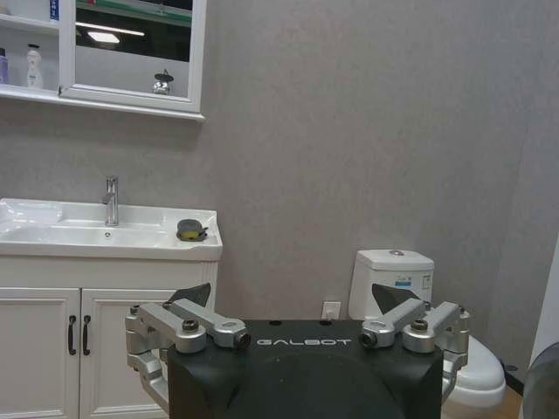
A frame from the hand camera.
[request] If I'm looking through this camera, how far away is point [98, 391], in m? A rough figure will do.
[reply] 1.02
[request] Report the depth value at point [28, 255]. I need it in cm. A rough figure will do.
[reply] 91
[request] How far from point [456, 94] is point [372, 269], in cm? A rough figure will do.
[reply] 94
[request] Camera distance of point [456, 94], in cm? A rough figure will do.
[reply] 163
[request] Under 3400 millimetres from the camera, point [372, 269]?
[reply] Yep
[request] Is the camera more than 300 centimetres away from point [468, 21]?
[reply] Nope
